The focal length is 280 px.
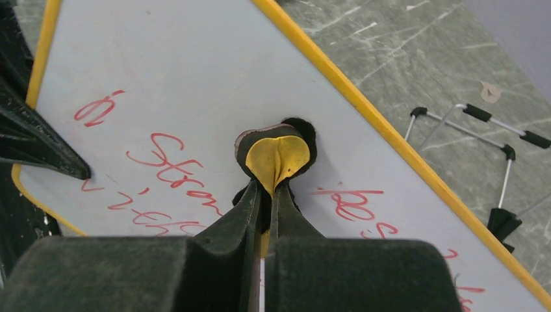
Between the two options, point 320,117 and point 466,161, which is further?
point 466,161

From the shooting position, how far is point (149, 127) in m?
0.168

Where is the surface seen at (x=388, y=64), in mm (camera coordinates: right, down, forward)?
(170, -142, 442)

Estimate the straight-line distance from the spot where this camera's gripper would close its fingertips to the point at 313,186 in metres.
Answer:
0.026

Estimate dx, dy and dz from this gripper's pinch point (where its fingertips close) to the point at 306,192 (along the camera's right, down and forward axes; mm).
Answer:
(20, 3, 13)

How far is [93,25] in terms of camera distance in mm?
140

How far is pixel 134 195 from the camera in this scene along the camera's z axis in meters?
0.211

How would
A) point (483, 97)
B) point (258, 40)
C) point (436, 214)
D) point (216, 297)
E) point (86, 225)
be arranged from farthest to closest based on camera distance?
point (483, 97) > point (86, 225) > point (436, 214) > point (258, 40) > point (216, 297)

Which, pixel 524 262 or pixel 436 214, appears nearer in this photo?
pixel 436 214

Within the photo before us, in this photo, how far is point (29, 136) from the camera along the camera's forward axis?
0.631 feet

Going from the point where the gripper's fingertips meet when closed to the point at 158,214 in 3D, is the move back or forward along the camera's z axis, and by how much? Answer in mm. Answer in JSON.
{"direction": "forward", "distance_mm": 68}

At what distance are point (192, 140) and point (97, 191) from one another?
0.378ft

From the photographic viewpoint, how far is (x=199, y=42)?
13.0cm

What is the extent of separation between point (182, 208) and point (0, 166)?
1.125 feet

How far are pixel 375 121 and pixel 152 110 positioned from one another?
0.121 m

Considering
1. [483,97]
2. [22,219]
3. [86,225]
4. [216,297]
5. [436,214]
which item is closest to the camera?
[216,297]

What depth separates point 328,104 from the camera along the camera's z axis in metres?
0.129

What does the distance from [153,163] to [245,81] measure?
93mm

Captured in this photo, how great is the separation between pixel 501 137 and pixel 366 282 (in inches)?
19.82

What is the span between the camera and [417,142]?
408mm

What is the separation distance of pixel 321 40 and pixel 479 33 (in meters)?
0.271

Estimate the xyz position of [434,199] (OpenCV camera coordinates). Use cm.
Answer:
(7.8, 2.3, 14.3)

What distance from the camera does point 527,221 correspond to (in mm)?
383

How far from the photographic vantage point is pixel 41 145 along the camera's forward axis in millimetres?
196

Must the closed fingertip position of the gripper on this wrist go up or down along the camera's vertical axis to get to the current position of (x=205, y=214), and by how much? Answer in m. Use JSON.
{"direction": "down", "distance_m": 0.024}

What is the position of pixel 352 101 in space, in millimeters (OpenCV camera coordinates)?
(32, -24, 126)

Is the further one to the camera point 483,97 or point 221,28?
point 483,97
